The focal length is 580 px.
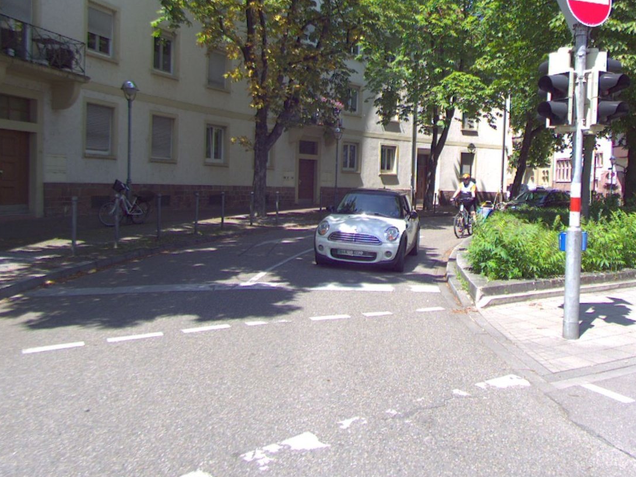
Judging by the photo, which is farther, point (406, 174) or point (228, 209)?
point (406, 174)

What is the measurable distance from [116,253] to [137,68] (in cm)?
1114

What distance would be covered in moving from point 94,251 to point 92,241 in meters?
1.45

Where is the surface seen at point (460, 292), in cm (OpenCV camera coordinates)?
(204, 74, 816)

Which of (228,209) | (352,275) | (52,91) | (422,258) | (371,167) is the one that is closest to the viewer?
(352,275)

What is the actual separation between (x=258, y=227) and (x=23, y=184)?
6488mm

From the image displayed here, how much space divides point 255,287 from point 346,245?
2.42m

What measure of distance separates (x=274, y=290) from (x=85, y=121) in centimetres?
1282

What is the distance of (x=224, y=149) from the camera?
24686 mm

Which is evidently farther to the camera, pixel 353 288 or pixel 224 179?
pixel 224 179

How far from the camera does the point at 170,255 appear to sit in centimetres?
1173

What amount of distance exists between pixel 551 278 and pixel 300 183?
21390 millimetres

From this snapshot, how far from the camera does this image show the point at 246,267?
33.1ft

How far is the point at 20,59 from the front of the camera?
47.9 feet

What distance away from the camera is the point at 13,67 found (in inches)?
602

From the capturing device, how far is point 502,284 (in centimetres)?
786

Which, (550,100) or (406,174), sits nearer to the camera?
(550,100)

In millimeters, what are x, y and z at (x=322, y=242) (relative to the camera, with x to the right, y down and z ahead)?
(84, 55, 10348)

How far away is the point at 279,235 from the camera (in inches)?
628

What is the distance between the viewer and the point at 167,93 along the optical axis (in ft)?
70.7

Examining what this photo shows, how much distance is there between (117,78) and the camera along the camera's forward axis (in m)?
19.3

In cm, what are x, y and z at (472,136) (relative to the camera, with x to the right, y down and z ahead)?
(1007, -638, 3662)

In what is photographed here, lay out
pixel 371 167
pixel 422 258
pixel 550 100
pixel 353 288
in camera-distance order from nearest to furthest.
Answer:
pixel 550 100
pixel 353 288
pixel 422 258
pixel 371 167
